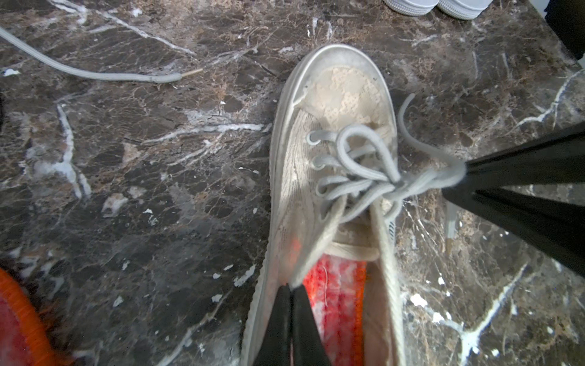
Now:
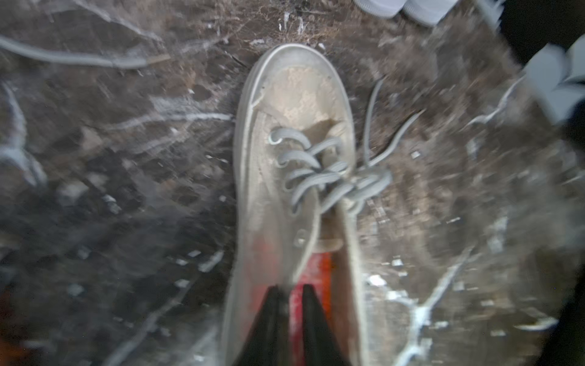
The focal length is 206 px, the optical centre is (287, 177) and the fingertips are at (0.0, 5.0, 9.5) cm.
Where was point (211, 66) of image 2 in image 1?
[241, 77]
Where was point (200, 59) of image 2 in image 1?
[231, 69]
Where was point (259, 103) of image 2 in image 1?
[301, 102]
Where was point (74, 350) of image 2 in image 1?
[114, 361]
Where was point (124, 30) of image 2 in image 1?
[160, 44]
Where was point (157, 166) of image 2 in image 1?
[190, 178]
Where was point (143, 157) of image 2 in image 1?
[178, 168]
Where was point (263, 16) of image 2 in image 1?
[291, 23]
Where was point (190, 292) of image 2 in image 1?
[224, 307]
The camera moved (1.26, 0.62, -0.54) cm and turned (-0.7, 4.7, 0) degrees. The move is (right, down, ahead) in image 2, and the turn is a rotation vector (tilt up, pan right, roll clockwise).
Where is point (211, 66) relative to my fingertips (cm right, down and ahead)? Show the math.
Match in image 1: (241, 77)
Lens distortion: small
Corrected for the turn = (241, 77) rotated by (0.7, -4.7, 0) degrees = (223, 72)
Disparity in x = 223 - 211 = 12 px
Pixels from centre = 223 - 287 = -64 px
Depth = (focal length * move right - pixels from centre * move ahead) / disparity = (206 * 1.26 - (-64) * (-0.54)) / 12 = (259.56 - 34.56) / 12 = 225 / 12 = 18.8 cm
Right of the camera: about -6.9 cm
Down from the camera: about -9.5 cm
Offset = (right, down, depth) - fingertips = (-6.9, -9.5, 18.8) - (0.0, 5.0, 9.5) = (-6.9, -14.5, 9.3) cm
Would closing now pinch that exact spot? no
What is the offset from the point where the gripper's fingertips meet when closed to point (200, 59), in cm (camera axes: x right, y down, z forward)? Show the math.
Match in image 1: (231, 69)
Lens distortion: small
Corrected for the turn = (231, 69) rotated by (0.7, -4.7, 0) degrees = (212, 63)
Disparity in x = 212 - 200 = 12 px
Pixels from centre = 212 - 287 = -75 px
Depth = (focal length * move right - pixels from centre * move ahead) / disparity = (206 * 1.26 - (-75) * (-0.54)) / 12 = (259.56 - 40.5) / 12 = 219.06 / 12 = 18.3 cm
Right of the camera: about -7.7 cm
Down from the camera: about -9.8 cm
Offset = (right, down, depth) - fingertips = (-7.7, -9.8, 18.3) - (0.0, 5.0, 9.5) = (-7.7, -14.8, 8.8) cm
Would closing now pinch that exact spot? no
